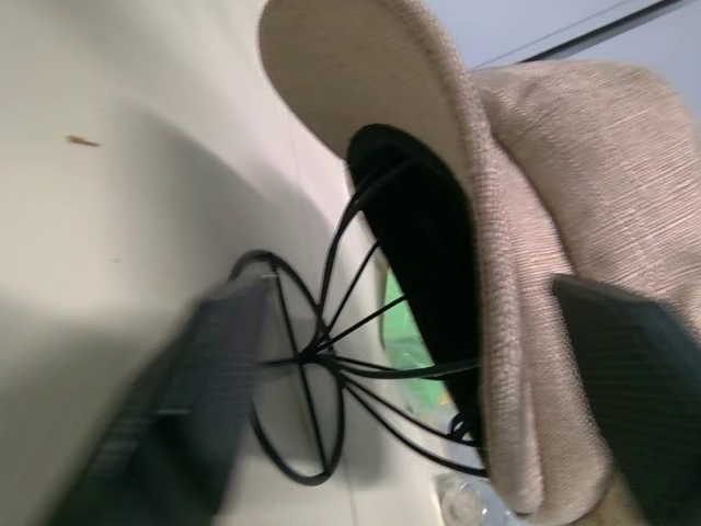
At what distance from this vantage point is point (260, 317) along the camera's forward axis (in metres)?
0.091

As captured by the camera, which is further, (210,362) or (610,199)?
(610,199)

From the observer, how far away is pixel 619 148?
0.453ft

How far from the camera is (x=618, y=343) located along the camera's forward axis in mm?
75

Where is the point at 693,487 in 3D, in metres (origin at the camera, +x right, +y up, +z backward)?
(0.050, -0.033, -0.062)

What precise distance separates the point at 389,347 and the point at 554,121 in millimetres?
347

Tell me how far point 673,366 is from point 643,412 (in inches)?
0.42

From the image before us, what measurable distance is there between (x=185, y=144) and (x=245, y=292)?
0.559ft

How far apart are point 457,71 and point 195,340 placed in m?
0.085

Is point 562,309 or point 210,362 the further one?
point 562,309

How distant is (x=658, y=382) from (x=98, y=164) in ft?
0.576

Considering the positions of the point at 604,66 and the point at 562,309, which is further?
the point at 604,66

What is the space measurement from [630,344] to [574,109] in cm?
10.1

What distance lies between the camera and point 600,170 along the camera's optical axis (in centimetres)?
13.5

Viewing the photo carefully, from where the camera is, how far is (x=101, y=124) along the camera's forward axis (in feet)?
0.551

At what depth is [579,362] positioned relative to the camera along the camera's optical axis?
8.8 cm

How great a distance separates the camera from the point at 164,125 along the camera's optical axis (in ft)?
0.705

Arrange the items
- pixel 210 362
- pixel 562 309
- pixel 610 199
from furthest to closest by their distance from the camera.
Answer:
pixel 610 199
pixel 562 309
pixel 210 362

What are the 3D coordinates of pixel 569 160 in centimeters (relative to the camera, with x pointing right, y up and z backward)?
(7.3, 3.3, -13.8)

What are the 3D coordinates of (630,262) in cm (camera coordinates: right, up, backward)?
(8.6, 0.0, -12.9)

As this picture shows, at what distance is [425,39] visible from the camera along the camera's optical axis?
0.106 meters

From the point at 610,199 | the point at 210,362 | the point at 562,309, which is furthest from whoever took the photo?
the point at 610,199

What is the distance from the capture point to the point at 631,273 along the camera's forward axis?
0.128 meters
